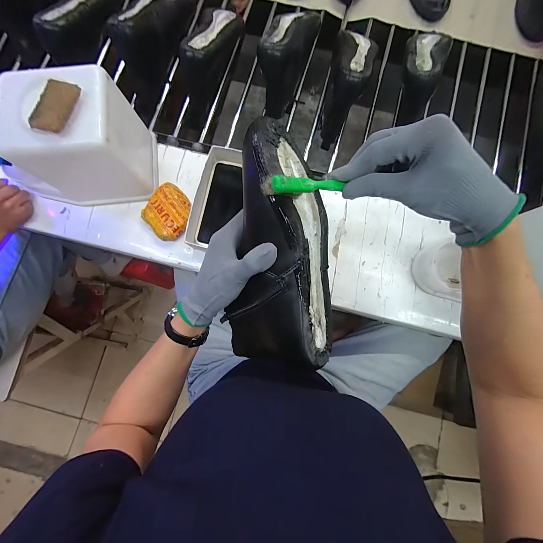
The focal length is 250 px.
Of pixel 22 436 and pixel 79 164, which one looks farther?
pixel 22 436

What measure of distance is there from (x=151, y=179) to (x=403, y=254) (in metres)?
0.51

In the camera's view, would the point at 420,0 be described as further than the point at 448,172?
Yes

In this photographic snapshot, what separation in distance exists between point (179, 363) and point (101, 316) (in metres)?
0.82

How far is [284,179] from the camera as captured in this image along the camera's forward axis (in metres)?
0.21

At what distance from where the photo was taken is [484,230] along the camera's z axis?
0.21m

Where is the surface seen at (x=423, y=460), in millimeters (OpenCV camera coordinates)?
(676, 840, 1119)

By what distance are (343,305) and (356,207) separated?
19.3 cm

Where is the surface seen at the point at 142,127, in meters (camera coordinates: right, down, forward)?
(-0.236, -0.264, 0.463)

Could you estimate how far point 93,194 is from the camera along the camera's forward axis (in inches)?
18.56

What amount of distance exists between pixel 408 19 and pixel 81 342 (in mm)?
1668

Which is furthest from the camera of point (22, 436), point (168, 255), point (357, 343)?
point (22, 436)

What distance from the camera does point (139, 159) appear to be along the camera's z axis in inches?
17.35

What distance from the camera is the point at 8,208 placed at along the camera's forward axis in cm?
45.2

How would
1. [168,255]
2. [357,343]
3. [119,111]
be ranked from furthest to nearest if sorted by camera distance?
1. [357,343]
2. [168,255]
3. [119,111]

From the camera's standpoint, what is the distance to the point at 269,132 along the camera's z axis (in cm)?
23.8

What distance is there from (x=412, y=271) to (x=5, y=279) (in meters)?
0.83

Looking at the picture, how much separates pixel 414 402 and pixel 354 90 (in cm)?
111.7

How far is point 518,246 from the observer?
0.688ft

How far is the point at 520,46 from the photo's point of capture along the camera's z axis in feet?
1.99

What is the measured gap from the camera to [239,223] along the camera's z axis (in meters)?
0.27

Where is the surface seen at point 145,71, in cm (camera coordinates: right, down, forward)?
(-26.8, -42.4, 53.4)

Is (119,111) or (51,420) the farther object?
(51,420)
